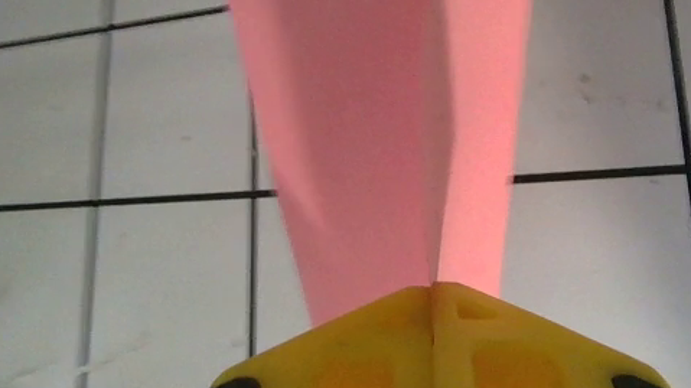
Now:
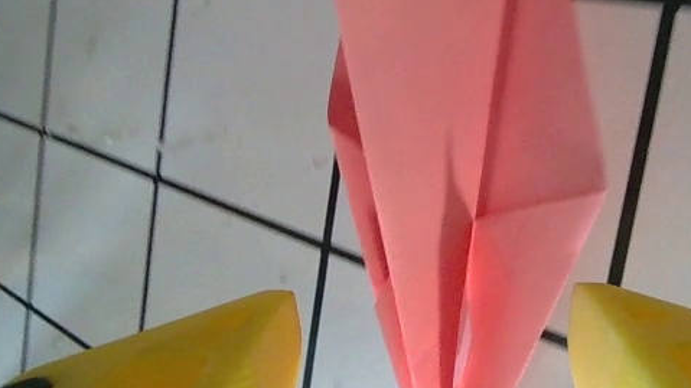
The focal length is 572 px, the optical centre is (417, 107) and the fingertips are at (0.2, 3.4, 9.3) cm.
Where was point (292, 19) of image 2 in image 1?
[205, 237]
